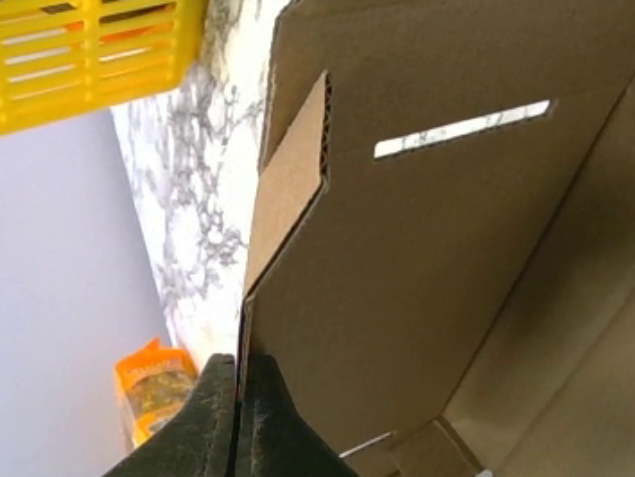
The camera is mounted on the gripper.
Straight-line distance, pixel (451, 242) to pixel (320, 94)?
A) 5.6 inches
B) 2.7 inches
B
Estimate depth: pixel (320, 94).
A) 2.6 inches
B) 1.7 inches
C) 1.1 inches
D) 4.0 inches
D
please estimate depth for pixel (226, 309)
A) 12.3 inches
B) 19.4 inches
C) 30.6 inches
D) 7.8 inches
B
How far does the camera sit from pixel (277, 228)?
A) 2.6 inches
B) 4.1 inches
B
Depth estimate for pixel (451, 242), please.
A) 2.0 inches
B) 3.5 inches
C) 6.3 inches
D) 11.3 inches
C
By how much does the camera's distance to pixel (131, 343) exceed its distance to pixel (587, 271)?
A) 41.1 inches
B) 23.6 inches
B
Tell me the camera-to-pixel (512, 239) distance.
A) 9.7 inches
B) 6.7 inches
B
